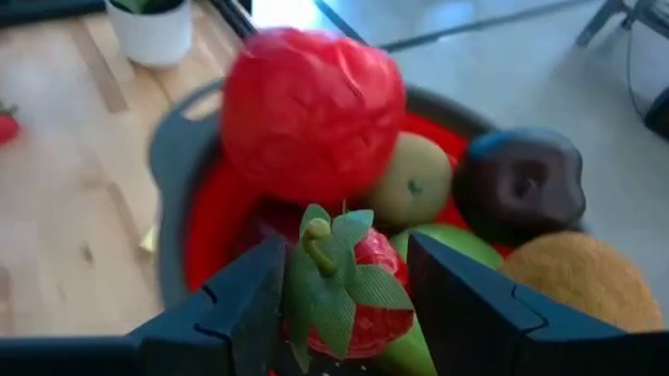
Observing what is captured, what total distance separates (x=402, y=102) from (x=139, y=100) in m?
0.415

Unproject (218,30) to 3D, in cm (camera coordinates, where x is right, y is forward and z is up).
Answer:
(-17.2, 58.7, 23.4)

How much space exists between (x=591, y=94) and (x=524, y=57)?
418 millimetres

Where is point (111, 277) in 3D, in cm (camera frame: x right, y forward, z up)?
(-19.8, 34.7, -8.0)

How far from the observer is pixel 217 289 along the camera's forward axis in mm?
72

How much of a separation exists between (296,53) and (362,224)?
0.075 meters

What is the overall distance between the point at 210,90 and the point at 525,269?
164 millimetres

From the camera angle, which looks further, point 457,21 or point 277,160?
point 457,21

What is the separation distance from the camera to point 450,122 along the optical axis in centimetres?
23.8

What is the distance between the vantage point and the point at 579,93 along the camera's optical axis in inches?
89.29

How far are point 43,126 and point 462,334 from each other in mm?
497

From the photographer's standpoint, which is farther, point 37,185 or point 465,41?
point 465,41

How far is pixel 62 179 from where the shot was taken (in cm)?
39.2

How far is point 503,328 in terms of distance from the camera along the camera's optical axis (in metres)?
0.064

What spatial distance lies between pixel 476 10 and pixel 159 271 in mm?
2902

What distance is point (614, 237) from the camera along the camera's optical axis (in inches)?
66.93

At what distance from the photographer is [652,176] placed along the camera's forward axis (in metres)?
1.971

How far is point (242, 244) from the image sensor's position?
6.83 inches

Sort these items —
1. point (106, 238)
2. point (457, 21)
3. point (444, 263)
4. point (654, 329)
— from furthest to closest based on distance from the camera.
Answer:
point (457, 21), point (106, 238), point (654, 329), point (444, 263)

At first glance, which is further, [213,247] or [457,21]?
[457,21]

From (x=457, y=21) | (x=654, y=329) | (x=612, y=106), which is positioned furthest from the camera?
(x=457, y=21)

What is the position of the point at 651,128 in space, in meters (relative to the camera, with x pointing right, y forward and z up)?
(1.687, 2.194, 0.315)

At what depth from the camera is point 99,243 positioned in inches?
14.26
